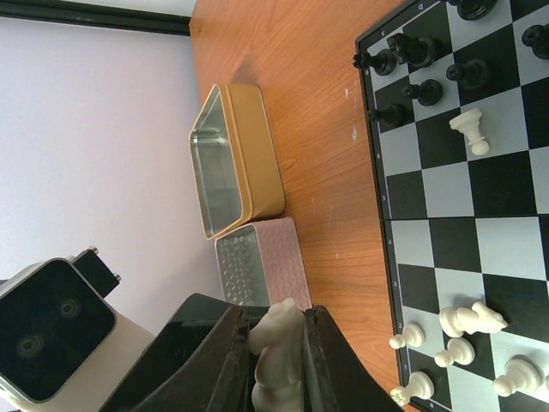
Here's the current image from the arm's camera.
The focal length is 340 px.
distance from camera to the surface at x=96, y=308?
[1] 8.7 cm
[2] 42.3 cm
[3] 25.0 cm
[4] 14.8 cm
[4] 14.8 cm

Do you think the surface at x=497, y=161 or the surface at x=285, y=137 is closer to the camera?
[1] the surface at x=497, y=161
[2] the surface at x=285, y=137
[1] the surface at x=497, y=161

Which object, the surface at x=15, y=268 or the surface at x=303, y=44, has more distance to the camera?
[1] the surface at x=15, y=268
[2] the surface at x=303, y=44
[1] the surface at x=15, y=268

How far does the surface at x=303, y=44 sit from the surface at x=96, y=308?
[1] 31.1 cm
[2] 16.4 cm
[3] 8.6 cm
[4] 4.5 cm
[1] 31.1 cm

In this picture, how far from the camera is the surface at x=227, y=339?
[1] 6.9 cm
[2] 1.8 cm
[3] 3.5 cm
[1] 6.9 cm

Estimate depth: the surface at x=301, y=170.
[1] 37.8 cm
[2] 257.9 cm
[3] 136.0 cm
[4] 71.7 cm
[1] 37.8 cm

